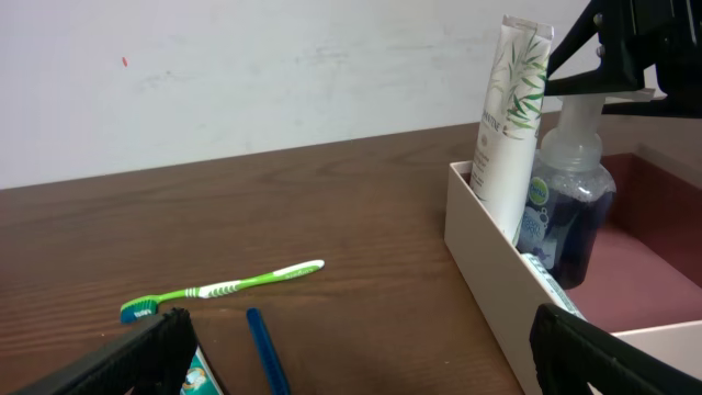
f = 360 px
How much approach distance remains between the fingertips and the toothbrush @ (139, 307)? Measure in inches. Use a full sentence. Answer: For the fingertips to be even with the toothbrush @ (139, 307), the arm must advance 7 inches.
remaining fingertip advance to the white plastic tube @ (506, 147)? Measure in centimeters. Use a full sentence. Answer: The remaining forward travel before the fingers are even with the white plastic tube @ (506, 147) is 18 centimeters.
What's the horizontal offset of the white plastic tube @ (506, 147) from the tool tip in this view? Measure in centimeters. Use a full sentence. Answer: Measured left/right from the fingertips, the white plastic tube @ (506, 147) sits 11 centimeters to the right.
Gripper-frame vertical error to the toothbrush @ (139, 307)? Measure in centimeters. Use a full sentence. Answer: In the tool frame, the vertical correction needed to align with the toothbrush @ (139, 307) is 15 centimeters down.
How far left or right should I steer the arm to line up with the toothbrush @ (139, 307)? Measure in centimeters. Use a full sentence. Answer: Laterally, the toothbrush @ (139, 307) lies away from the gripper tips by 19 centimeters to the left.
